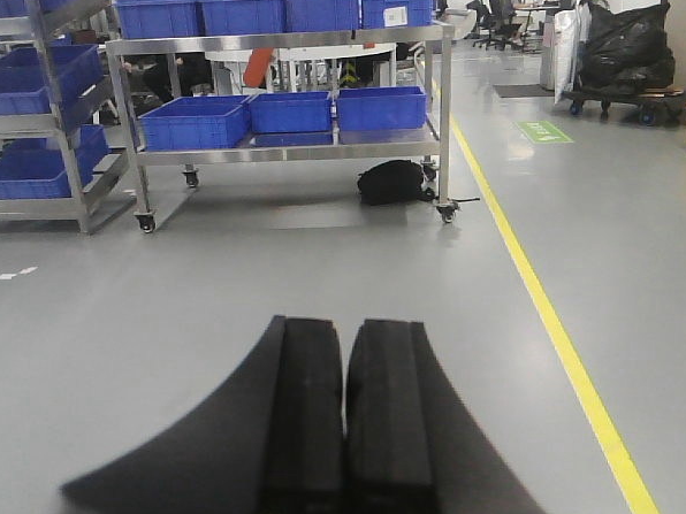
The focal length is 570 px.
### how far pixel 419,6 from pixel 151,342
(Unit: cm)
181.2 centimetres.

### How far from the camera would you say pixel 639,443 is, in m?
1.399 metres.

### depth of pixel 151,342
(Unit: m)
1.851 metres.

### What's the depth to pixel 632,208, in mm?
2745 millimetres.

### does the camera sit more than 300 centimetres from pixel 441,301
No.

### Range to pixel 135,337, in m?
1.876 metres.

